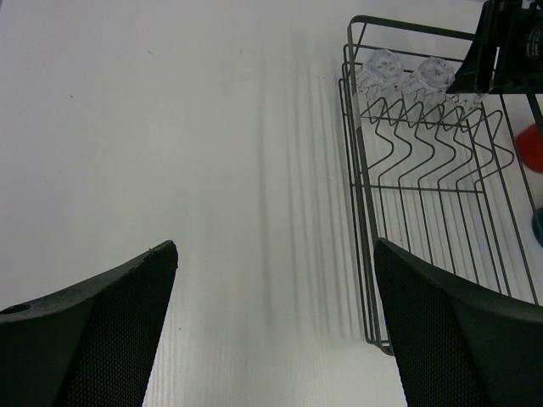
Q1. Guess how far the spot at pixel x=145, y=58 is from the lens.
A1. 18.0 inches.

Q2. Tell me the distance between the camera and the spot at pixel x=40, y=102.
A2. 16.1 inches.

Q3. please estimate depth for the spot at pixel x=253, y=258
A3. 15.6 inches.

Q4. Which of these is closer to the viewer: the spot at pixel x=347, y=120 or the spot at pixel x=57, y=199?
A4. The spot at pixel x=57, y=199.

